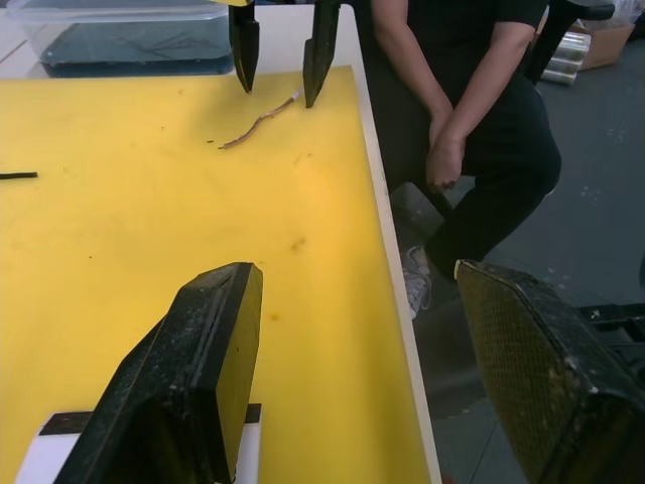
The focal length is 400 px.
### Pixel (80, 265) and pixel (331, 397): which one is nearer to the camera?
pixel (331, 397)

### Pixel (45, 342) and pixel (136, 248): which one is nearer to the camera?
pixel (45, 342)

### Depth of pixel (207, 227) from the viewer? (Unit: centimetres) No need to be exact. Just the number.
22

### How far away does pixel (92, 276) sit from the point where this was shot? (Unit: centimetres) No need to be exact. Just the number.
20

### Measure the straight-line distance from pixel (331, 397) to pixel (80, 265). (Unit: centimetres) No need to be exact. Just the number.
14

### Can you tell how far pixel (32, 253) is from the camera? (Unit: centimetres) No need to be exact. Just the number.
21

